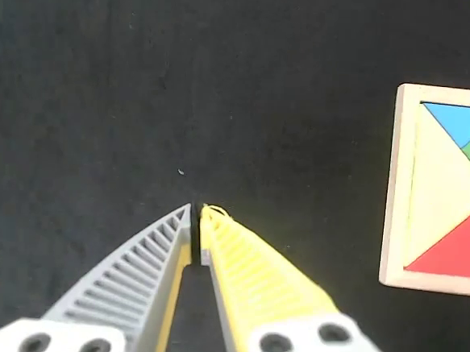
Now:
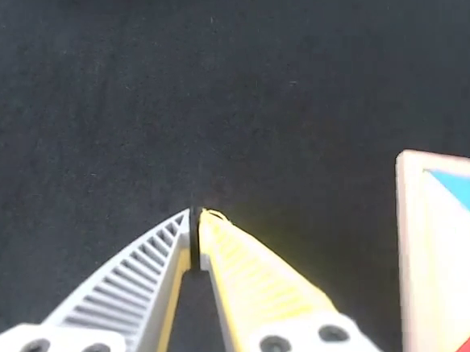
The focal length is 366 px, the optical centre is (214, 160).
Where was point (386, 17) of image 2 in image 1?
out of view
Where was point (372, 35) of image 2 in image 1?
out of view
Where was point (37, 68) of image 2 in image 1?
[39, 9]
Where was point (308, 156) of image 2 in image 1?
[311, 92]
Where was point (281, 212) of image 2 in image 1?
[284, 147]
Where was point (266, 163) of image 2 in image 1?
[271, 101]
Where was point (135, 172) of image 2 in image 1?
[151, 117]
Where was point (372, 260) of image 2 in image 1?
[360, 186]
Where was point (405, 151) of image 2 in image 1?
[403, 85]
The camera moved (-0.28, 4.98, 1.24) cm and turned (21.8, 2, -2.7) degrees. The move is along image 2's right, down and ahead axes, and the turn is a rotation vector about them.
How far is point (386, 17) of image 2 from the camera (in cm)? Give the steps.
Match in image 1: out of view, so can't triangulate
Depth: about 25.4 cm
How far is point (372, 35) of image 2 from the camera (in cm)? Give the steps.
Match in image 1: out of view, so can't triangulate
Depth: about 24.7 cm
